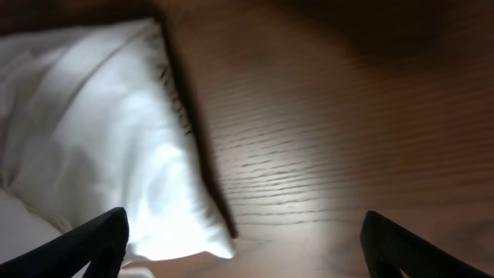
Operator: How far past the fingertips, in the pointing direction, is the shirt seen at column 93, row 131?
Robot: Approximately 9.3 cm
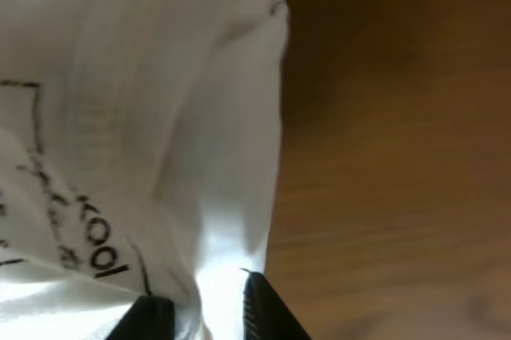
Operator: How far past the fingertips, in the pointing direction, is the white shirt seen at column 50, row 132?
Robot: Approximately 2.7 cm
